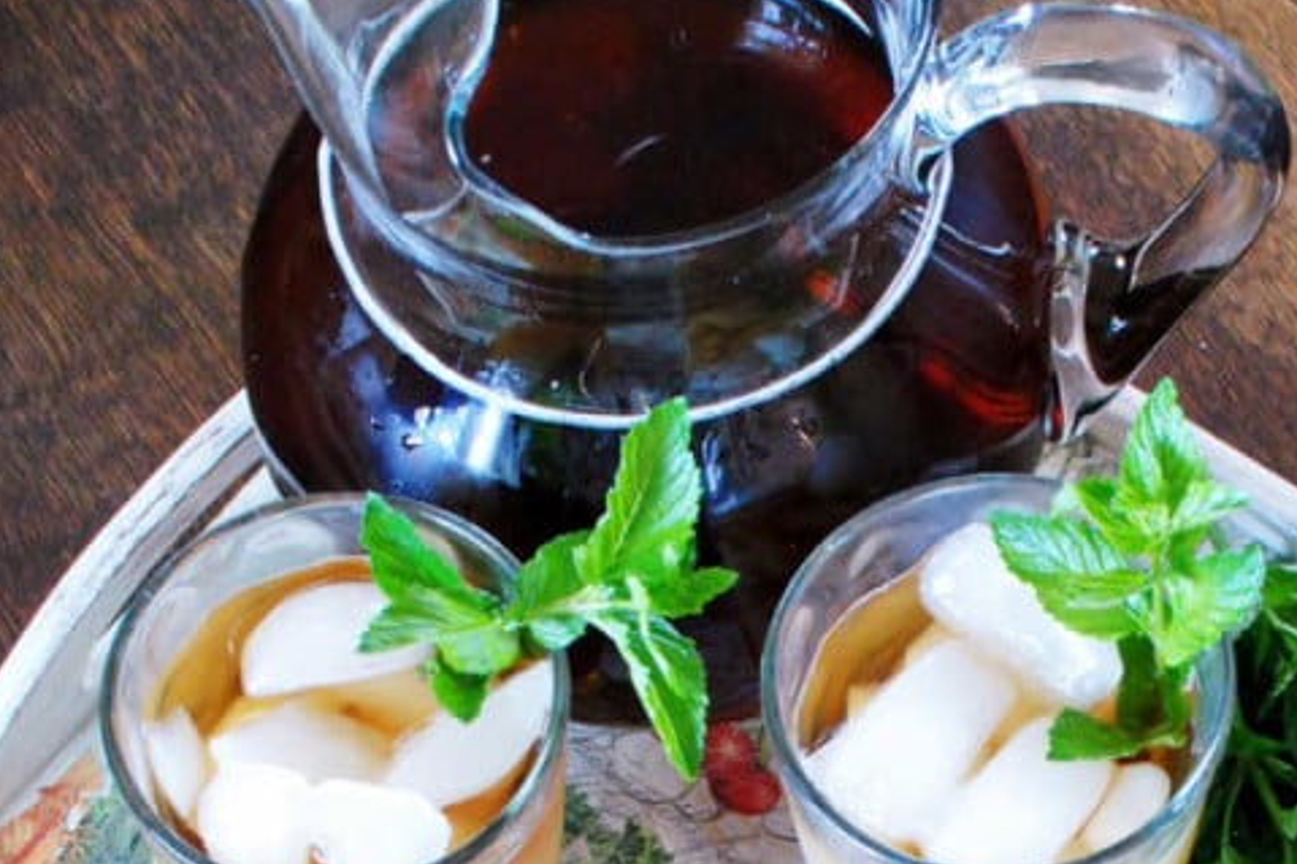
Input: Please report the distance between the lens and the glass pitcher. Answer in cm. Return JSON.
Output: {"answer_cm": 80.5}
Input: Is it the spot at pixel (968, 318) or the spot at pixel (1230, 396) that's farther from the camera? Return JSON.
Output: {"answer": "spot at pixel (1230, 396)"}
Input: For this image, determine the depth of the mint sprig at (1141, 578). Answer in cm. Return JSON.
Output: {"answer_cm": 76.3}
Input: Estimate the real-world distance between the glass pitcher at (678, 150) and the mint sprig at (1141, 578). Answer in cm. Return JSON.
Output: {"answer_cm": 13.0}
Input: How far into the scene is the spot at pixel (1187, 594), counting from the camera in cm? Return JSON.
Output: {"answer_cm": 75.3}
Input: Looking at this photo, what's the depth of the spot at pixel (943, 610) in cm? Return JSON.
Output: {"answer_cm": 80.3}
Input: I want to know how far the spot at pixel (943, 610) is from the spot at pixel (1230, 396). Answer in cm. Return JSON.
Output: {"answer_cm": 16.0}
